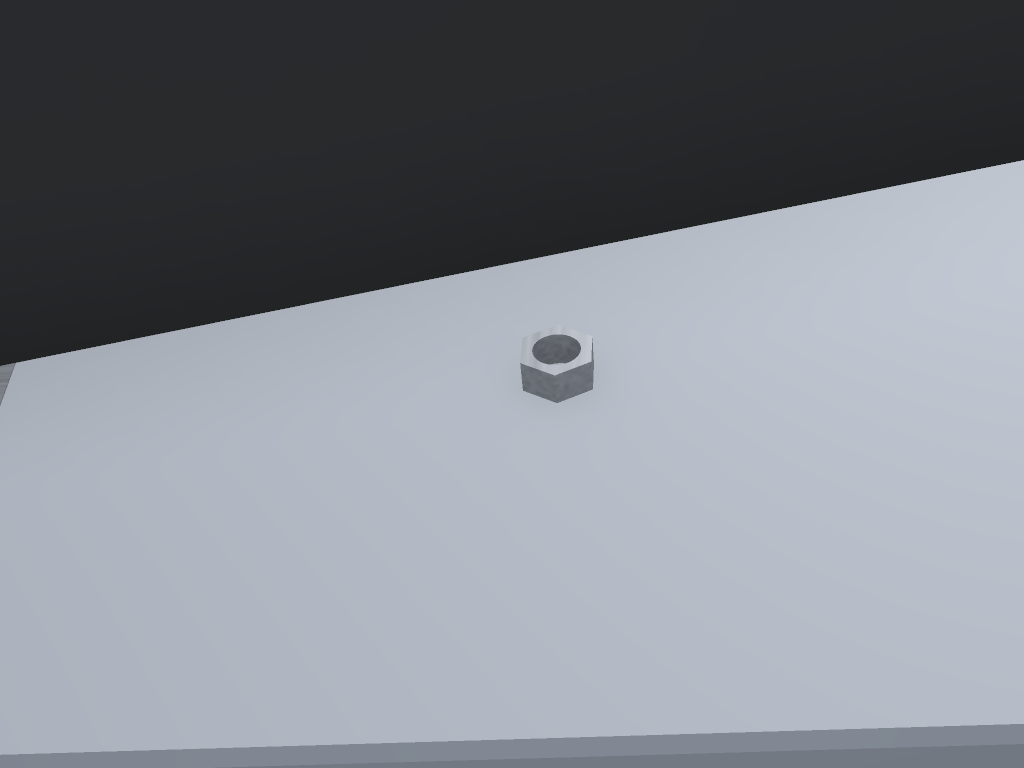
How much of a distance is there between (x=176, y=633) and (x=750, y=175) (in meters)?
0.148

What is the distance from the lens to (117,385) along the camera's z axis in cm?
30.5

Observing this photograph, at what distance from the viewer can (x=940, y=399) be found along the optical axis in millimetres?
283

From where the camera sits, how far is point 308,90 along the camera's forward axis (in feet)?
0.954

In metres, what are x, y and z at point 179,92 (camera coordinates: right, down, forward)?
(-0.059, -0.052, 0.285)

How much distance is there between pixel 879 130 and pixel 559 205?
0.221 feet

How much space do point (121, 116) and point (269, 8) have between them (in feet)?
0.109

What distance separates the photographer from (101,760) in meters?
0.237

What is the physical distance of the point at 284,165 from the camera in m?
0.299

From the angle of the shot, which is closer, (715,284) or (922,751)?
(922,751)

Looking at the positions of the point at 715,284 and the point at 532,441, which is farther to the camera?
the point at 715,284

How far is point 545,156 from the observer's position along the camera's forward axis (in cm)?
31.1

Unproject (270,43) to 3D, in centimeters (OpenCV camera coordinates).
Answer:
(-4.3, -6.0, 28.3)

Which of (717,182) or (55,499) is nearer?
(55,499)

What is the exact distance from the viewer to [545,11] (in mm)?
292

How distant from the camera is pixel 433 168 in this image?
30.7 cm

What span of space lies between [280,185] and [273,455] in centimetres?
5.2

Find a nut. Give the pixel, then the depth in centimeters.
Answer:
(554,352), 29.7 centimeters
